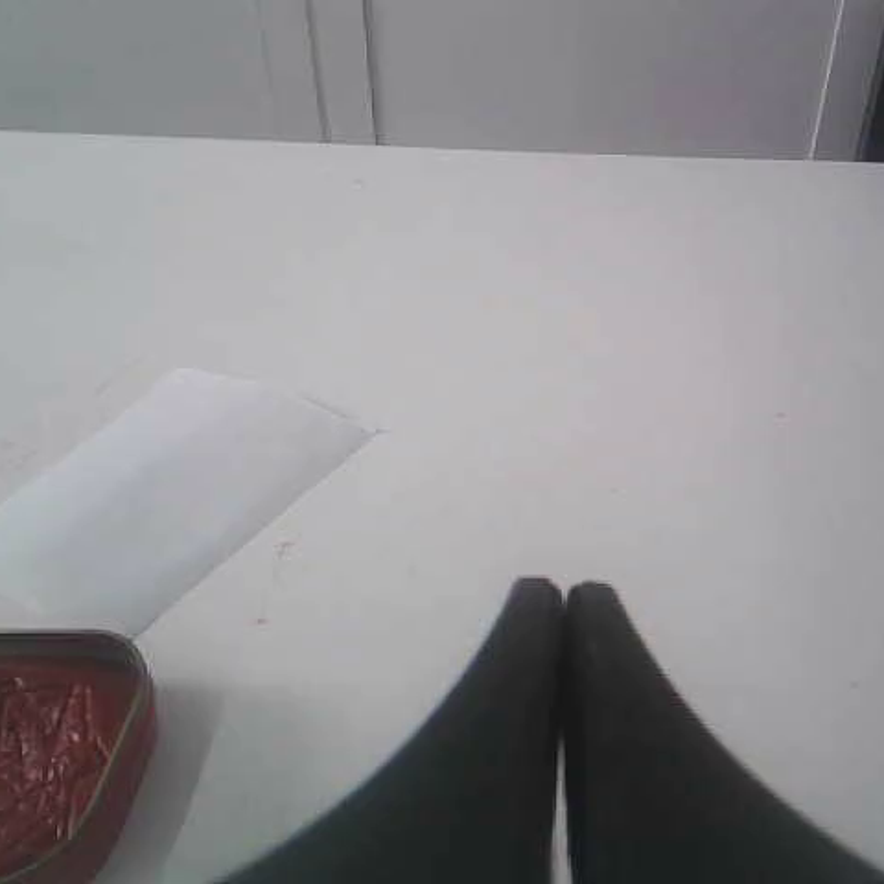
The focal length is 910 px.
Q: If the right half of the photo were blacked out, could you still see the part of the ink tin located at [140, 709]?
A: Yes
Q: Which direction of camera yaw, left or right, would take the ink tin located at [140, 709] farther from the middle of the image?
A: Right
